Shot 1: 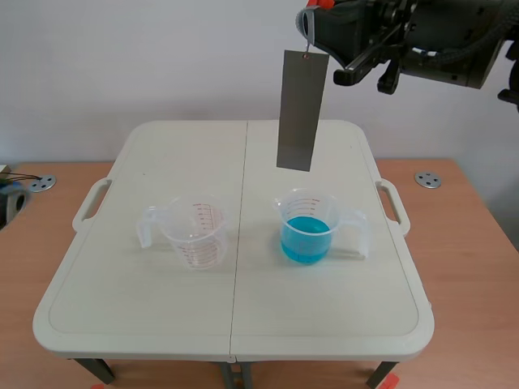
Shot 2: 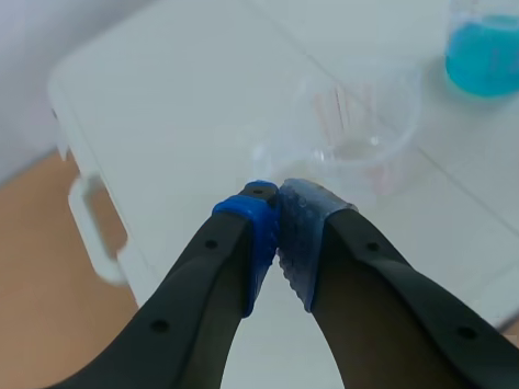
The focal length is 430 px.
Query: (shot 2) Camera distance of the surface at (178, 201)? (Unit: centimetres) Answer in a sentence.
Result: The surface at (178, 201) has a depth from the camera of 40.6 centimeters.
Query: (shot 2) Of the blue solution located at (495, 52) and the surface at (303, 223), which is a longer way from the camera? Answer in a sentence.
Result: Looking at the blue solution located at (495, 52) and the surface at (303, 223), the one further back is the blue solution located at (495, 52).
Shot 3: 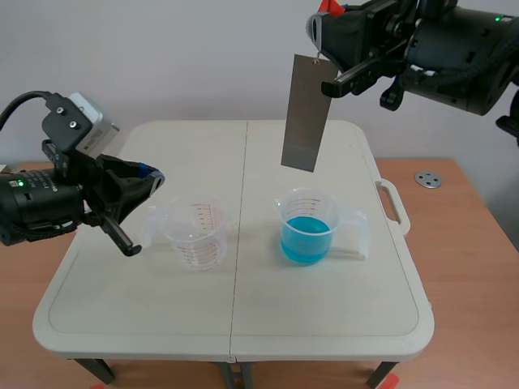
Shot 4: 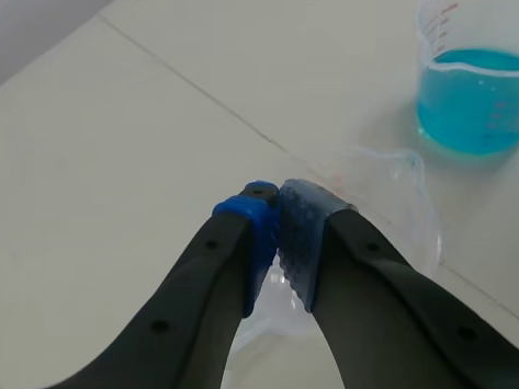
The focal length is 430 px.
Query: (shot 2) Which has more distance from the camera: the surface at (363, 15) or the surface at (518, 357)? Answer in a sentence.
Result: Of the surface at (518, 357) and the surface at (363, 15), the one with the larger depth is the surface at (363, 15).
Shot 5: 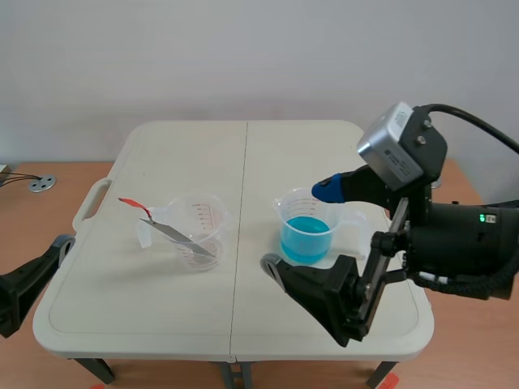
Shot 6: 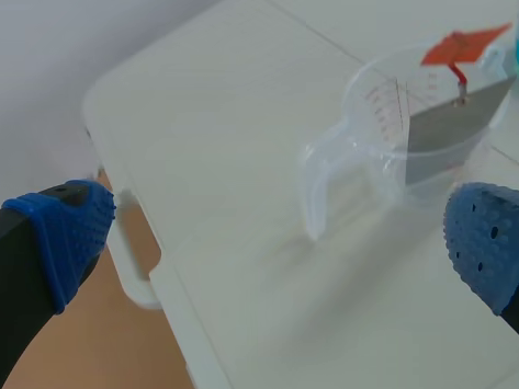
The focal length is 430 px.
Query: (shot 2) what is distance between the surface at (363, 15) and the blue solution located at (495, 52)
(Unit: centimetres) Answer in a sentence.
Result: A straight line from the surface at (363, 15) to the blue solution located at (495, 52) would be 17.4 centimeters long.
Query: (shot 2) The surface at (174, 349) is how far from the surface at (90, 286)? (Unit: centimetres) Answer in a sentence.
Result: The distance of the surface at (90, 286) from the surface at (174, 349) is about 63.4 centimeters.
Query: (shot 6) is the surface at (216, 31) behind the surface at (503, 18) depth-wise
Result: Yes
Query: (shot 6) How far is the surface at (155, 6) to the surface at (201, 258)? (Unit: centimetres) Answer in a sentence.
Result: Going straight from the surface at (155, 6) to the surface at (201, 258) covers 49.4 centimeters.
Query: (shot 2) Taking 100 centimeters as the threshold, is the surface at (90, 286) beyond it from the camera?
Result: No
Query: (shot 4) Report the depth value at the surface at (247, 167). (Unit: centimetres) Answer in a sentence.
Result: The distance from the camera to the surface at (247, 167) comes out to 32.9 centimeters.
